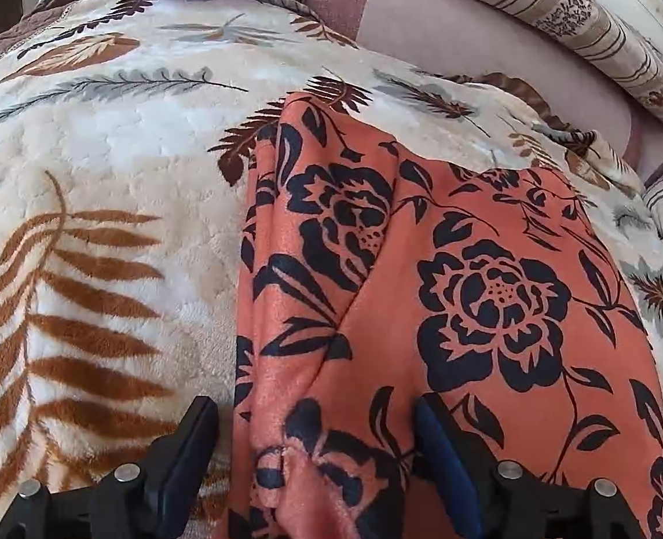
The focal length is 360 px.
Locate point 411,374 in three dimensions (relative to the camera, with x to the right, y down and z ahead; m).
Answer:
(0.025, 0.032, 0.104)

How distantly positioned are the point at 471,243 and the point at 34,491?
17.3 cm

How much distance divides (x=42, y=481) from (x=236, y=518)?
0.067 metres

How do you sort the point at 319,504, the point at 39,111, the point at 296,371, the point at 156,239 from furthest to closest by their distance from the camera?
the point at 39,111
the point at 156,239
the point at 296,371
the point at 319,504

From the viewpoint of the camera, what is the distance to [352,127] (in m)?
0.170

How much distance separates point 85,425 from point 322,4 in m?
0.611

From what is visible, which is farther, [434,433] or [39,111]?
[39,111]

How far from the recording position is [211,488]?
0.094 m

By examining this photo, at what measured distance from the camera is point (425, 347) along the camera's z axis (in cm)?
11.2

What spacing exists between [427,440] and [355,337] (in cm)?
3.6

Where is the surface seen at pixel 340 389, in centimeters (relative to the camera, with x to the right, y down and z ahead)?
(0.2, 3.0, 8.7)

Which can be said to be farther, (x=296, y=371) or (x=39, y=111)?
(x=39, y=111)

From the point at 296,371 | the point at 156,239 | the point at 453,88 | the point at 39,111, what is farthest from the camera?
the point at 453,88

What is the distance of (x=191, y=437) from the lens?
0.082 metres

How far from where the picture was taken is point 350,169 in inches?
5.83

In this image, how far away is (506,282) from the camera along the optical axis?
13.4 cm

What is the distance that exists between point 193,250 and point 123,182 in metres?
0.063

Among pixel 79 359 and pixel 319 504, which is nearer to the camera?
pixel 319 504

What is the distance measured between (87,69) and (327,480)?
369mm

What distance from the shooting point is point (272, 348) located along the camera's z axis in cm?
9.2

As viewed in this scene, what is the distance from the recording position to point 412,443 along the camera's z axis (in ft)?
0.298

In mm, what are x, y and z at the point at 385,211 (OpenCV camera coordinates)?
(21, -23, 140)

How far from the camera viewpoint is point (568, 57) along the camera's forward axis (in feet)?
1.523
